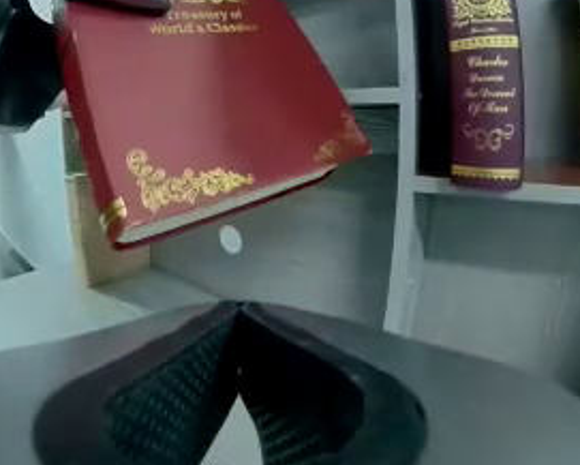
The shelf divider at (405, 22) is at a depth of 0.19 m.
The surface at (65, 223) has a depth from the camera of 0.91 m.
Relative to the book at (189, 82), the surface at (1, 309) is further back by 0.31 m.
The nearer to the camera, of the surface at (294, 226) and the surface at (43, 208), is the surface at (294, 226).
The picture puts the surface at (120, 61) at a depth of 0.13 m.
